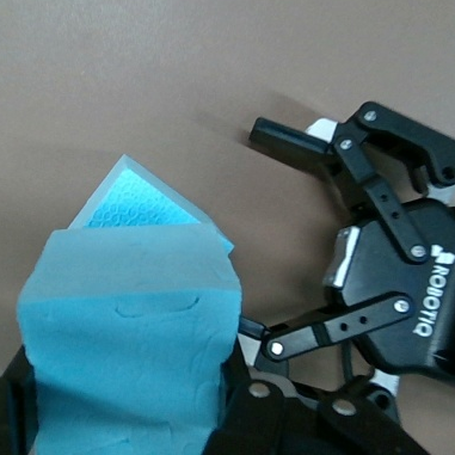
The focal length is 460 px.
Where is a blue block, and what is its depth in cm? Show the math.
Position in the image: (129, 311)
Opposite edges: (23, 339), (234, 339)
Span in pixels = 234 - 23 = 211 px
Real span: about 5.8 cm
Depth = focal length * real span / span in pixels = 460 * 5.8 / 211 = 12.6 cm
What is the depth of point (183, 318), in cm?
12.7
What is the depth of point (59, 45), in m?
0.242
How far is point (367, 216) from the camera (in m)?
0.218
